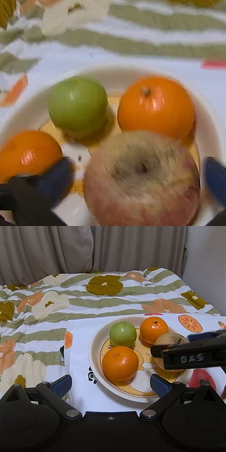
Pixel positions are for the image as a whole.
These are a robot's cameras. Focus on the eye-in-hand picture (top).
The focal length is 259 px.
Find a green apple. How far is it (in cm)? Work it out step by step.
Location: (78, 106)
Edges: (47, 102), (110, 116)
Size in pixels = √((110 − 47)² + (116 − 102)²) = 65 px
Actual size ≈ 5.6 cm
Distance = focal length × actual size / size in pixels = 259 × 5.6 / 65 = 22.3 cm
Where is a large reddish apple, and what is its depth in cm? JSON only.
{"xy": [142, 181], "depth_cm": 11.0}
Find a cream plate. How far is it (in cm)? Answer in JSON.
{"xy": [217, 126], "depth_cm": 19.1}
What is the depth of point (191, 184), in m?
0.114
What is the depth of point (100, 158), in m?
0.120
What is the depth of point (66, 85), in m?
0.219
